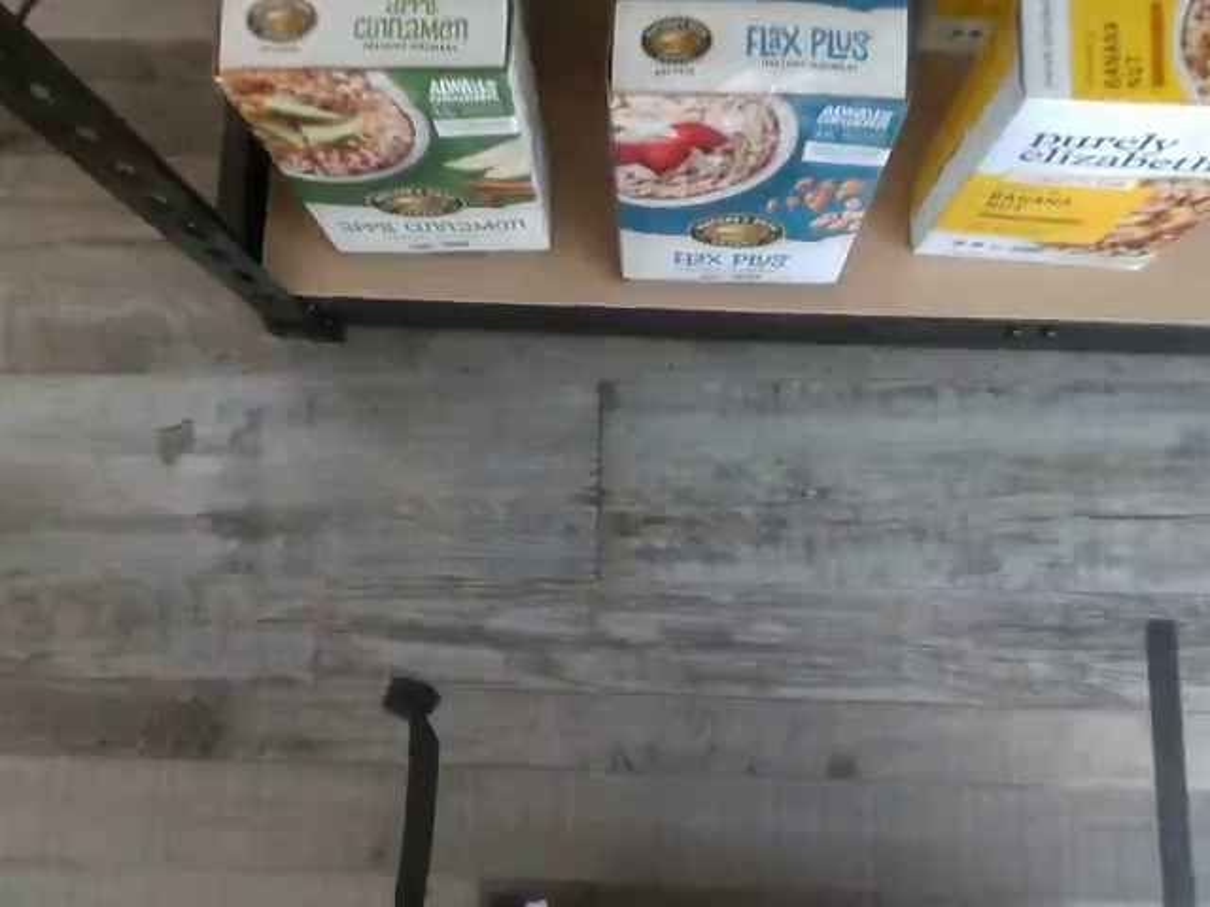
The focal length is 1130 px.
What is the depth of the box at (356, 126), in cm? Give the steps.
True size ~ 13.0 cm
Endpoints: (252, 126), (537, 126)
Size in pixels = 537 - 252 = 285 px
Depth = focal length * true size / size in pixels = 1130 * 13.0 / 285 = 51.5 cm
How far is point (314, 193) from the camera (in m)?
0.589
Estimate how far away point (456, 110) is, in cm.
50.4
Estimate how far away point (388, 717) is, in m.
0.722
